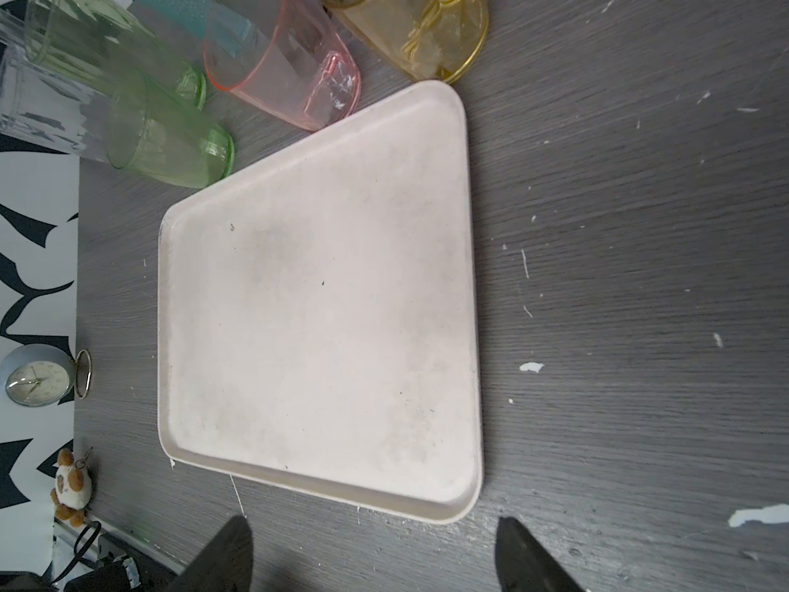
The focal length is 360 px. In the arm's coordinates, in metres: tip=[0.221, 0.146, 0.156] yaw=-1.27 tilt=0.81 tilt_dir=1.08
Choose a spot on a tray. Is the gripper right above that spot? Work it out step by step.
Tray: at (319, 366)
Going straight down, the gripper lands at: (530, 438)
Offset right in the picture ≈ -0.163 m
Offset up in the picture ≈ 0.036 m
Picture right, in the arm's axes = (cos(yaw), sin(yaw)) = (cos(-1.27), sin(-1.27)) = (0.296, -0.955)
Picture up, in the arm's axes = (-sin(yaw), cos(yaw)) = (0.955, 0.296)
Move = offset right · picture right + offset up · picture up = -0.163 · (0.296, -0.955) + 0.036 · (0.955, 0.296) = (-0.014, 0.166) m
New position = tip + move = (0.221, 0.146) + (-0.014, 0.166) = (0.207, 0.312) m
Distance to move = √((-0.014)² + 0.166²) = 0.167 m
Lined up (within 0.02 m)? 0.167 ≥ 0.02, so no
